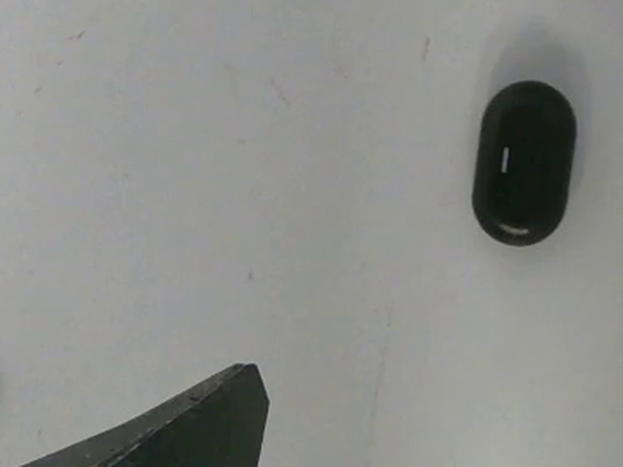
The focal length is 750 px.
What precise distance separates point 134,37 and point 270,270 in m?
0.12

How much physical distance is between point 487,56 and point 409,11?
3.9 centimetres

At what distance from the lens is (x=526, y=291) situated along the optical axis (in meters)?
0.31

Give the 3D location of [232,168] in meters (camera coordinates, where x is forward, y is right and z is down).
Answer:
(0.352, -0.033, -0.028)

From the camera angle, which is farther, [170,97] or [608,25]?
[170,97]

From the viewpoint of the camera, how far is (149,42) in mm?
362

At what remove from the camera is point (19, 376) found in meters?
0.39

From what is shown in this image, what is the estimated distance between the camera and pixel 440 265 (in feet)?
1.07

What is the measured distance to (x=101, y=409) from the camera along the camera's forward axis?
0.37m

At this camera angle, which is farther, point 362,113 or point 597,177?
point 362,113

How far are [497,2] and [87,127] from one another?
0.19 metres

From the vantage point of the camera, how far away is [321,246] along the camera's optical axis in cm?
34.1

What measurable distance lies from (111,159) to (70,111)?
0.095 ft

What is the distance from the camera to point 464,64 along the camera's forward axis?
12.61 inches

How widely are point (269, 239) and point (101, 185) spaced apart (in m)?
0.08

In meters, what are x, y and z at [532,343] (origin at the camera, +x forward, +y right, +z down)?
(0.314, 0.096, 0.048)

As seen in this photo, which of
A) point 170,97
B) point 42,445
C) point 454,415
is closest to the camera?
point 454,415

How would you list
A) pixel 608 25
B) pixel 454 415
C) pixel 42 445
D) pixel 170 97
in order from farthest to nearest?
pixel 42 445 → pixel 170 97 → pixel 454 415 → pixel 608 25

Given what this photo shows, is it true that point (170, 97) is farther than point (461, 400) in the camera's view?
Yes

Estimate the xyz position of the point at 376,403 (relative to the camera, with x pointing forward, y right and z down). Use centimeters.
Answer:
(33.5, 2.9, 7.7)

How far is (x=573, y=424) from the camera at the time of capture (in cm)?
30.9

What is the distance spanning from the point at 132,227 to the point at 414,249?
13.0cm

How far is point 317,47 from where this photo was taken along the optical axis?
0.34 meters
